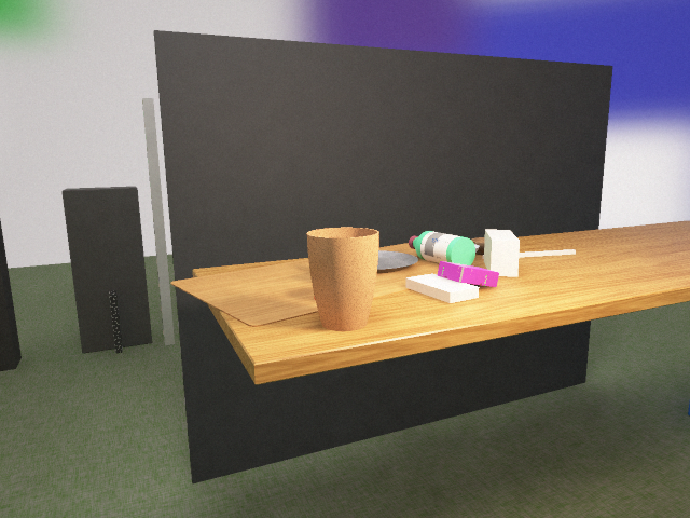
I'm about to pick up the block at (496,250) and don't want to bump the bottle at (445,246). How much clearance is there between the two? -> ~2.3 cm
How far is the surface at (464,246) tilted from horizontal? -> ~90 degrees
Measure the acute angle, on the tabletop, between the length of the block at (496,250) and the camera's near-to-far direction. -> ~10 degrees
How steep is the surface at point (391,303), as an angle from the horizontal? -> ~0 degrees
